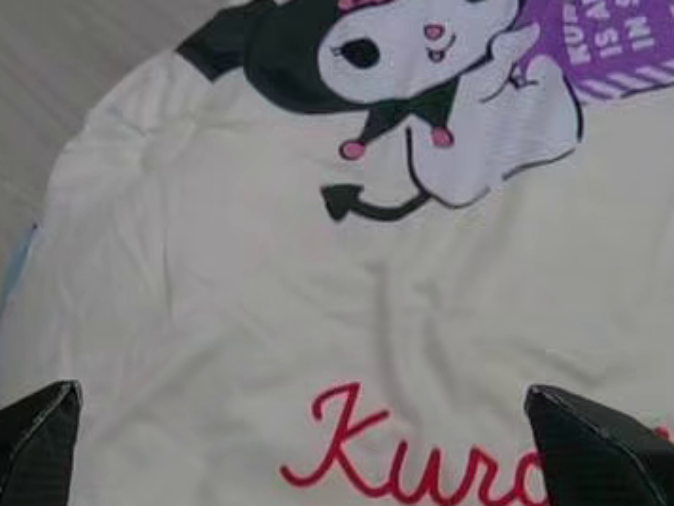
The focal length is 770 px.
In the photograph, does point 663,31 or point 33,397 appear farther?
point 663,31

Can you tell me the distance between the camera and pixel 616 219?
0.825ft

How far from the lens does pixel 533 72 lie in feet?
0.94

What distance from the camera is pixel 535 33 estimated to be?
29.5 cm

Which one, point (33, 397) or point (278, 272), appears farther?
point (278, 272)

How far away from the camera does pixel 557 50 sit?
29.0cm

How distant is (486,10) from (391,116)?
54 millimetres

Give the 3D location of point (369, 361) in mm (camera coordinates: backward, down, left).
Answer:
(-255, 36, -10)

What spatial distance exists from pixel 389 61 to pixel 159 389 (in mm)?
157

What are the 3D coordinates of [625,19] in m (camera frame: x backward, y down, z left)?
(-0.293, -0.083, -0.102)

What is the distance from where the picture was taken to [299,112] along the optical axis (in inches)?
12.41

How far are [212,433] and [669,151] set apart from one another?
0.17m

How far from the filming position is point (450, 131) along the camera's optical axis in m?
0.28

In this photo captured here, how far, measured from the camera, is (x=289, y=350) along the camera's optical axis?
26.2cm

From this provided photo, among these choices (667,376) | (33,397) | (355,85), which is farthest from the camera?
(355,85)

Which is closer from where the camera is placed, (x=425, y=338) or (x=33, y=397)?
(x=33, y=397)

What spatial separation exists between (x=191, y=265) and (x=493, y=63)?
13.3 cm

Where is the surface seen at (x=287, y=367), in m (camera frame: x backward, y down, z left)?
(-0.260, 0.039, 0.017)

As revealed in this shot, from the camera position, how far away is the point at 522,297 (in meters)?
0.24

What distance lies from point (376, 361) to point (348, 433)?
0.083 feet

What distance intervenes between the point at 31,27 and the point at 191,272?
0.90 metres

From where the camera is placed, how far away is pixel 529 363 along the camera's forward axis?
0.23m

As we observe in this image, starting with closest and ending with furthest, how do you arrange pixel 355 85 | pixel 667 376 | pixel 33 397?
pixel 33 397 < pixel 667 376 < pixel 355 85
